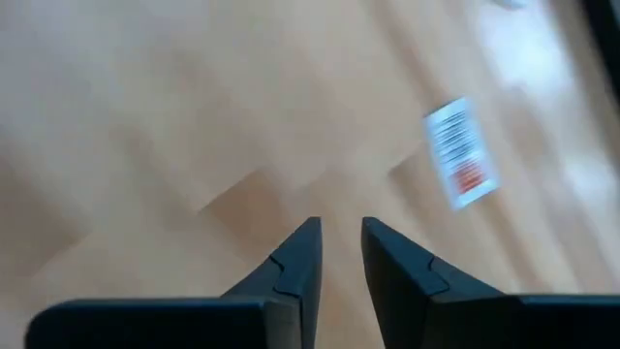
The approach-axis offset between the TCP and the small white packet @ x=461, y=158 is 9.2 centimeters.
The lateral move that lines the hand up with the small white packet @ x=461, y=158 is 8.0 centimeters to the right.
